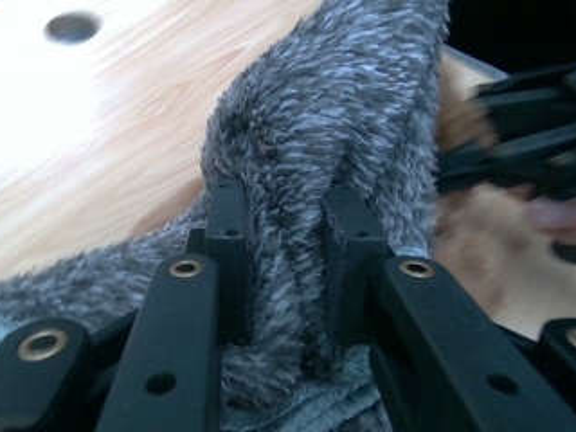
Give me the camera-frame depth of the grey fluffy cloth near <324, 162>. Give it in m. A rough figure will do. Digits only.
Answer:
0.10
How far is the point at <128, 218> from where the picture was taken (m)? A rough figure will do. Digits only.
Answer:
0.26
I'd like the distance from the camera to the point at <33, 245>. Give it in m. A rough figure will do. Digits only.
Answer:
0.24
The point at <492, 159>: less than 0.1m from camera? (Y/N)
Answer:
N
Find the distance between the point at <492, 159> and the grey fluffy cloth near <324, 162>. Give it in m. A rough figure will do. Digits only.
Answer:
0.13
